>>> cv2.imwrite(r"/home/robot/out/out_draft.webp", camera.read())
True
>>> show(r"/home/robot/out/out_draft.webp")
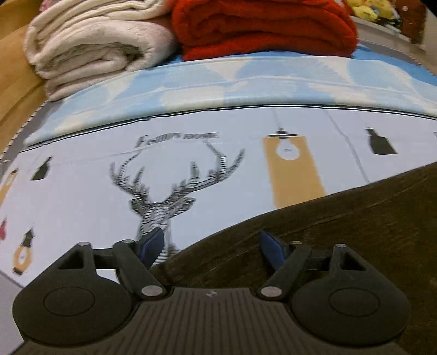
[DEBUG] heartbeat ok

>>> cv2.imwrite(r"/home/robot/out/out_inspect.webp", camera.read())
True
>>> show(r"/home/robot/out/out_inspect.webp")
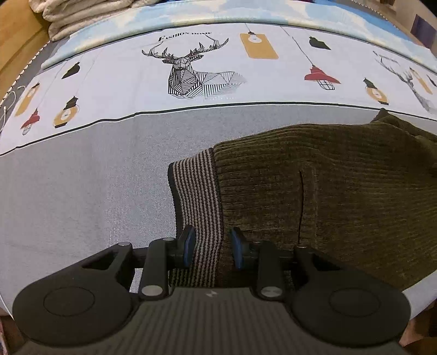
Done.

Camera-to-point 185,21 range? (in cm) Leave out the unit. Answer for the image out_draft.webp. 40.8
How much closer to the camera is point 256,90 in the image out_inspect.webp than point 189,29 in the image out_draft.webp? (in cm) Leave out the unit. 14.7
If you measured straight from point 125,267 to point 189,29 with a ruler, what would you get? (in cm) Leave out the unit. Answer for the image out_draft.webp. 57.6
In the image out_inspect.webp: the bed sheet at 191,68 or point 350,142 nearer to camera point 350,142
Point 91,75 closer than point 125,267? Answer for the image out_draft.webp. no
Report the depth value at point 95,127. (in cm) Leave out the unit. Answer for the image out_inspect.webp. 27.4
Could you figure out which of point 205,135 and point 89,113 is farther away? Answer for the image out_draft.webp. point 89,113
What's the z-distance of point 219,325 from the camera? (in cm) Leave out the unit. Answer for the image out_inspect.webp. 4.7
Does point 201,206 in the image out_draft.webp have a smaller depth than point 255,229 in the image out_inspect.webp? no
